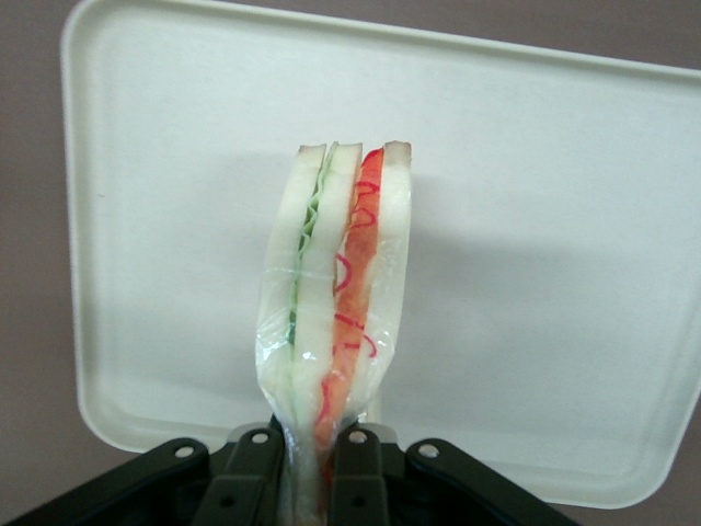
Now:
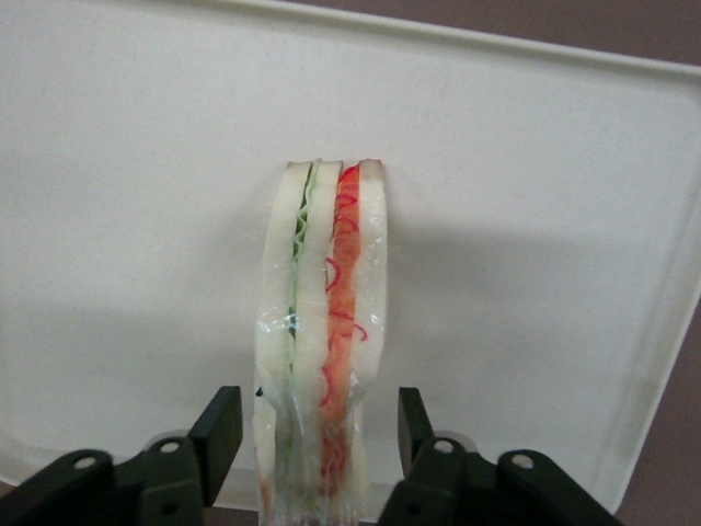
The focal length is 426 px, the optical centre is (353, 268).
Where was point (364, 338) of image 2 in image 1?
moved
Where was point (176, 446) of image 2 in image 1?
on the gripper
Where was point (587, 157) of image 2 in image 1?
[635, 163]
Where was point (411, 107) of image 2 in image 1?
[475, 118]
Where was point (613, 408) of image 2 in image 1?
[655, 398]
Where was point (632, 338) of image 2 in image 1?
[674, 331]
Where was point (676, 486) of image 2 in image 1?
out of view
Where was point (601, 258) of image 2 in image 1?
[646, 256]
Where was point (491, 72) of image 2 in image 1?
[548, 87]
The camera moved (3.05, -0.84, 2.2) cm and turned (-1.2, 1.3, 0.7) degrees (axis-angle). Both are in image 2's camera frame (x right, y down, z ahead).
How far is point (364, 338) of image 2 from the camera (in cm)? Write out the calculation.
Same point in image 1: it moved, so can't triangulate
Depth by eye ≈ 15.2 cm
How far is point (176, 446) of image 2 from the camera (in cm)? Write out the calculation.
Same point in image 1: it moves with the camera, so can't triangulate
Depth by eye ≈ 11.3 cm
